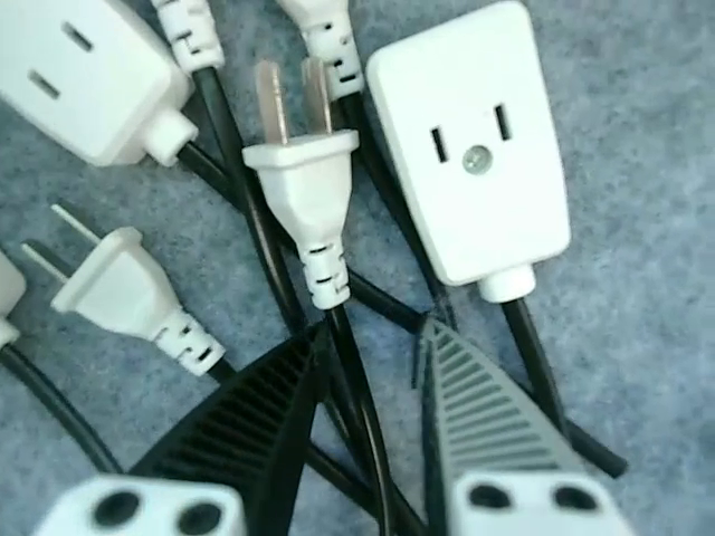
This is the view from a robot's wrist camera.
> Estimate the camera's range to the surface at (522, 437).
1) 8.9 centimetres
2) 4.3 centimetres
1
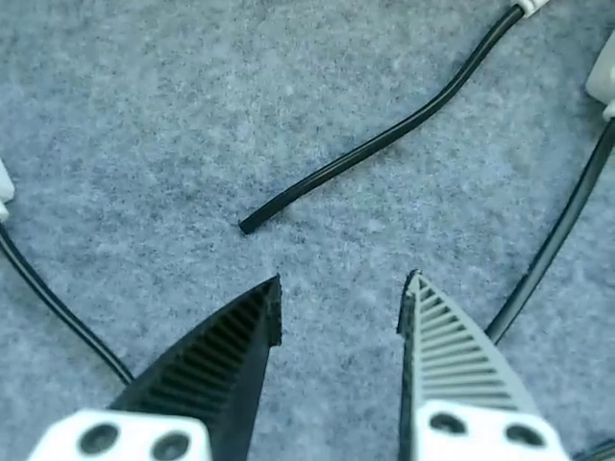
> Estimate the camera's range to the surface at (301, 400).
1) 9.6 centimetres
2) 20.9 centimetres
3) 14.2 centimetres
3
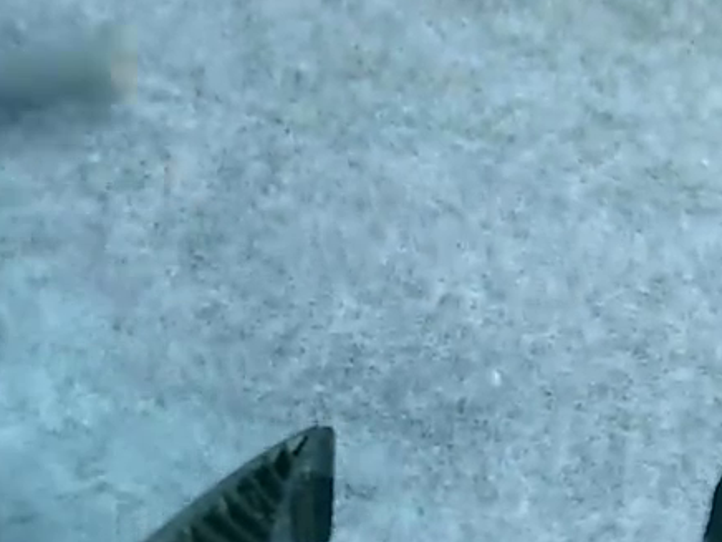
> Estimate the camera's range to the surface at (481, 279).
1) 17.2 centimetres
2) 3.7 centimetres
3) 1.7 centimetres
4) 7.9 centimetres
1
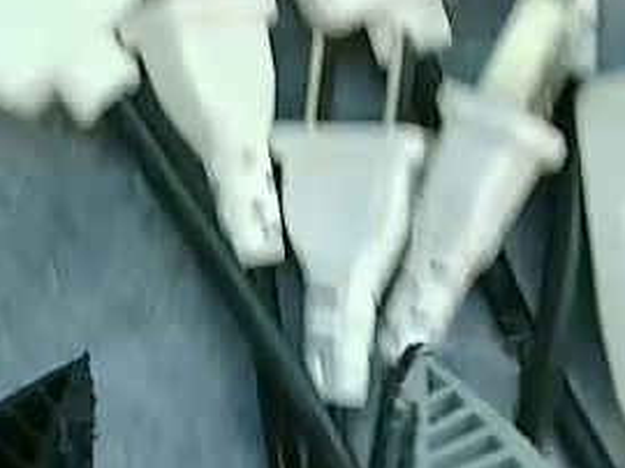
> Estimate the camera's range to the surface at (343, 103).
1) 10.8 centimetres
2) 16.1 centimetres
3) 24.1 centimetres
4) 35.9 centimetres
2
